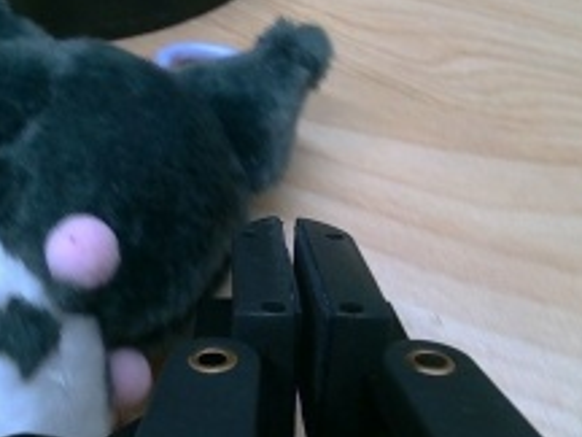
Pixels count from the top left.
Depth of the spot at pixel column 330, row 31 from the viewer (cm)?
18.0
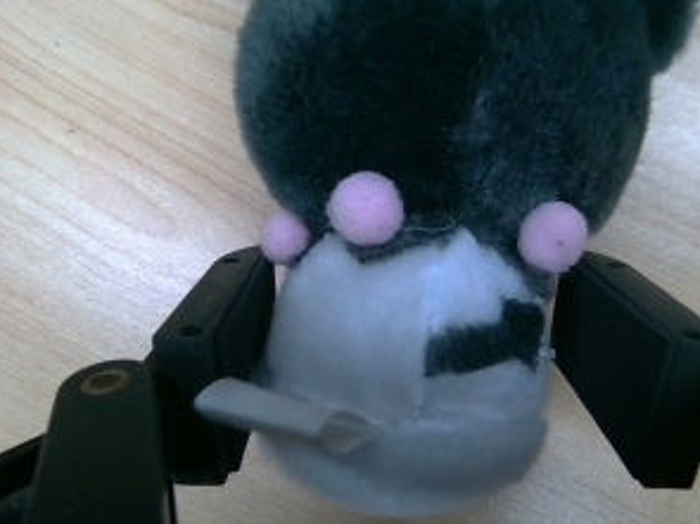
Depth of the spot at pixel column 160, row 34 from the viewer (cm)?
12.4
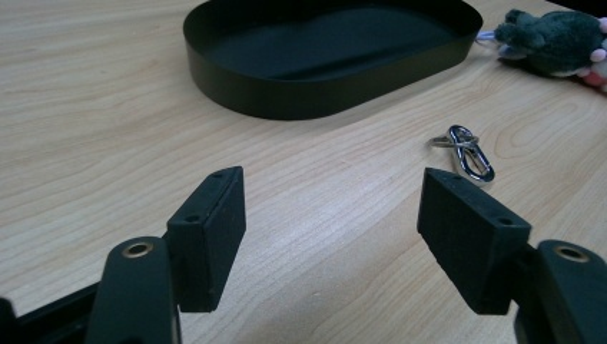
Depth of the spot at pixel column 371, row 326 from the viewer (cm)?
12.8
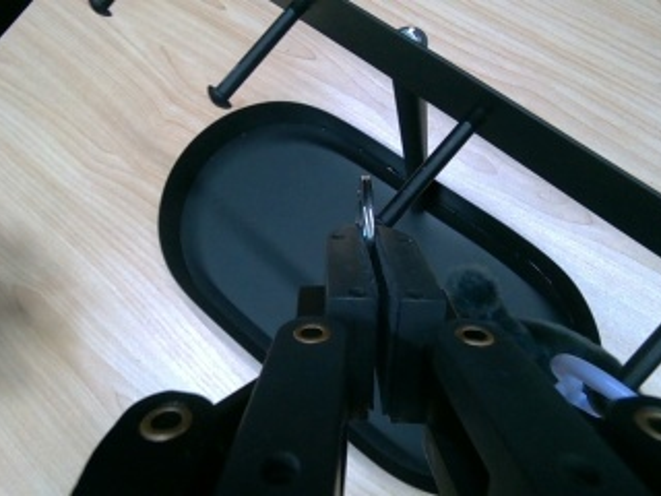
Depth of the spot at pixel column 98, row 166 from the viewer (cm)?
36.0
